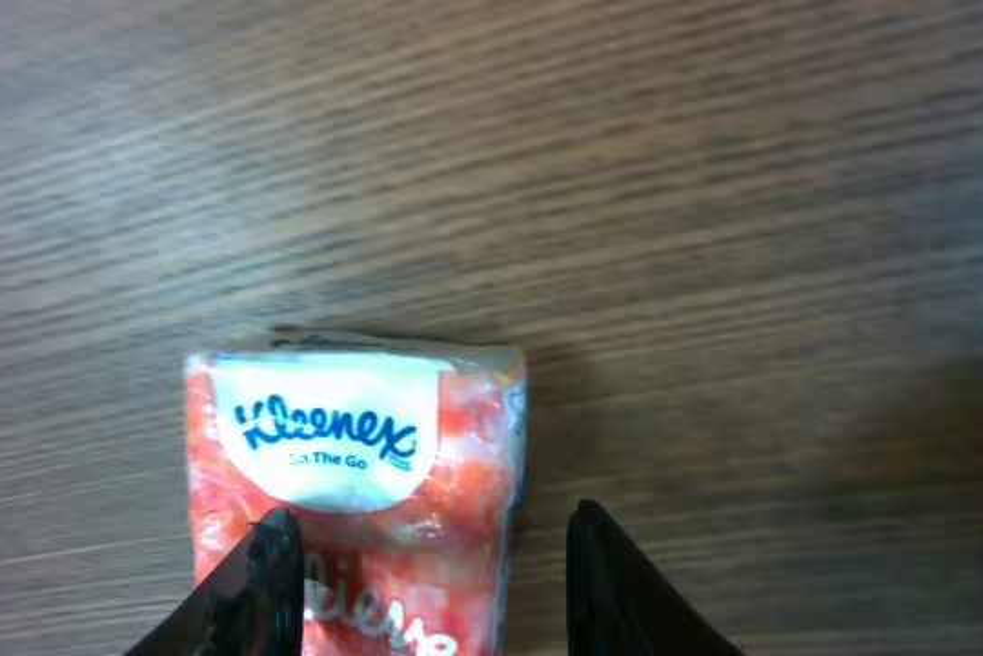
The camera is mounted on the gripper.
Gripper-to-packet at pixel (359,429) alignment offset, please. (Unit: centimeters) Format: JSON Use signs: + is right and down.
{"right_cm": -1.3, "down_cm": -2.0}

